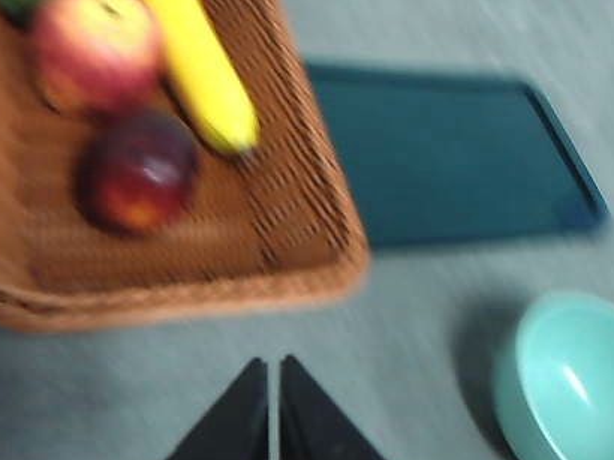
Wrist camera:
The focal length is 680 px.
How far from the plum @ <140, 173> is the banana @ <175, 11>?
That's roughly 5.2 inches.
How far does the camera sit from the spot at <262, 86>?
I'd say 16.5 inches.
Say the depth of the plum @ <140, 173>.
12.7 inches or so.
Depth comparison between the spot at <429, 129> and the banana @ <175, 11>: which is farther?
It's the spot at <429, 129>.
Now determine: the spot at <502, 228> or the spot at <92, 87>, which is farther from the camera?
The farther one is the spot at <502, 228>.
